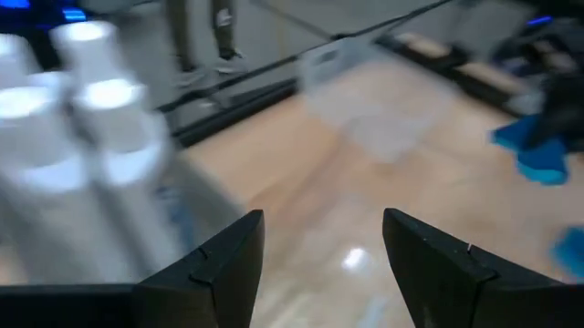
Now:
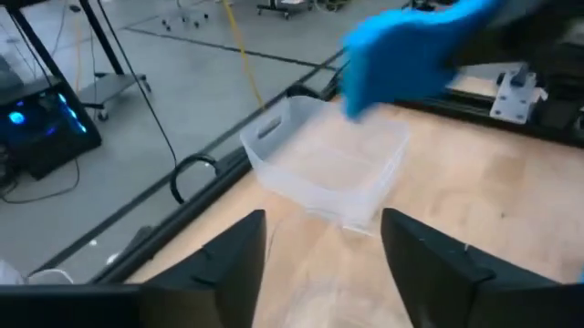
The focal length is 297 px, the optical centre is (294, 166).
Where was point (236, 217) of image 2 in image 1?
[281, 128]
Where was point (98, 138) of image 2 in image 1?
hidden
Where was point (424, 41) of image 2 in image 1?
moved
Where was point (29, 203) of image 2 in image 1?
hidden
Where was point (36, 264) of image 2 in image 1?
hidden
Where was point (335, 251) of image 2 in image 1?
[368, 174]
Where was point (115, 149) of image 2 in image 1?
hidden
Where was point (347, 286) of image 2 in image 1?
[377, 201]
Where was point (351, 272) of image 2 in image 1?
[381, 193]
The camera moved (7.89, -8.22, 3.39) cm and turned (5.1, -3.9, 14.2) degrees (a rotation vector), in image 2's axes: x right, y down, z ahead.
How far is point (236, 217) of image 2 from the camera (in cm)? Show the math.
Match in image 1: (281, 128)
Lens distortion: small
Corrected for the turn = (281, 128) rotated by (-5.1, 3.9, -14.2) degrees = (295, 156)
Parallax in y = 156 - 217 = -61 px
Pixels from centre = 156 - 166 = -10 px
Depth = (focal length × move down - pixels from centre × move ahead) / parallax = (297 × (-8.22) - (-10) × 3.39) / (-61) = (-2441.34 - (-33.9)) / (-61) = -2407.44 / (-61) = 39.5 cm
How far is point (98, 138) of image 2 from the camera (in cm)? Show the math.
Match in image 1: hidden, so can't triangulate
Depth by eye ≈ 210.8 cm
